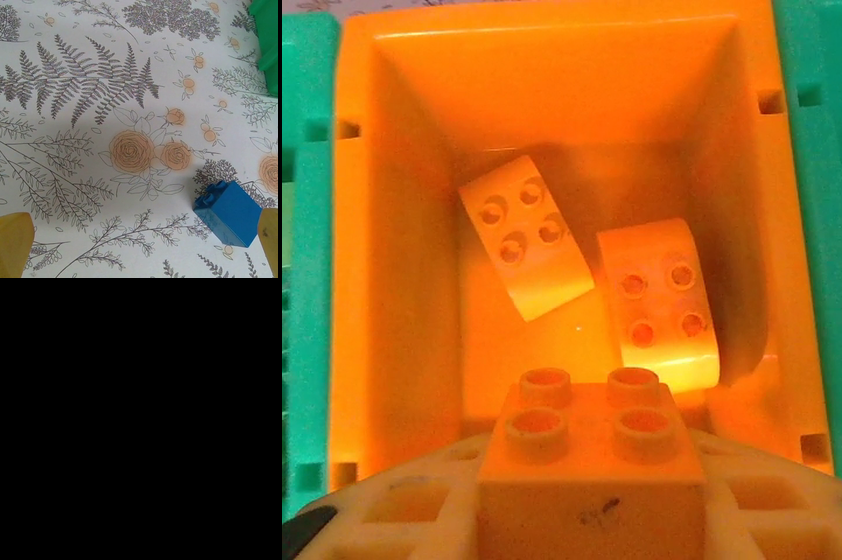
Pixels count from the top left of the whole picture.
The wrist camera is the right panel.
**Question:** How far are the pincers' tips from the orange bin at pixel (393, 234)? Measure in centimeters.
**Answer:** about 8.3 cm

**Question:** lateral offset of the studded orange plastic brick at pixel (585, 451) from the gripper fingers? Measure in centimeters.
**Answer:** left by 0.1 cm

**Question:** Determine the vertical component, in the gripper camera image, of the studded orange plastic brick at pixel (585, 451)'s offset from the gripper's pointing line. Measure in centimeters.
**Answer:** up by 1.9 cm

